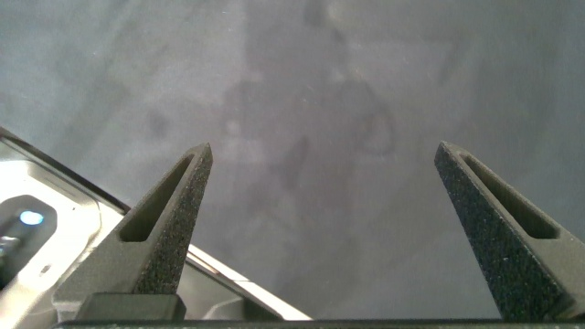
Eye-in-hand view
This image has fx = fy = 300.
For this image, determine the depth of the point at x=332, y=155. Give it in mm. 291 millimetres
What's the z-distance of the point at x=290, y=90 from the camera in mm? 260 millimetres
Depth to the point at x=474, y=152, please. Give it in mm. 287 millimetres
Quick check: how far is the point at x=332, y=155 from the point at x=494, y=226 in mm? 208 millimetres
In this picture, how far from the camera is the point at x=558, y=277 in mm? 66 millimetres
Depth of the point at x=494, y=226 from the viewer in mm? 87 millimetres
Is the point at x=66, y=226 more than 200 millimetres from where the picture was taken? Yes
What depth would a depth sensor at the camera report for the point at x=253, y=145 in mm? 286 millimetres
